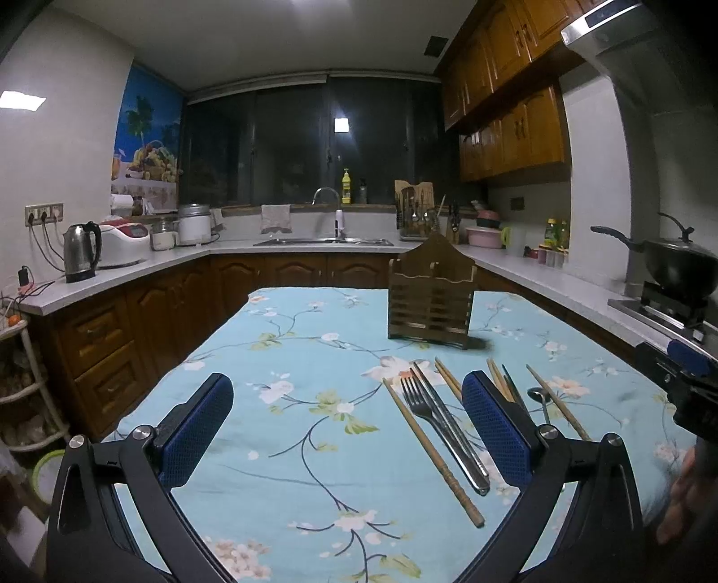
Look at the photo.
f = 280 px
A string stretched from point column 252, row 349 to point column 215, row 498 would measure 0.28m.
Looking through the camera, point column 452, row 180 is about 1.97m away.
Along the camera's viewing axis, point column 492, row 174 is 1.41m out.
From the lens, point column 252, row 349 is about 0.43m away.
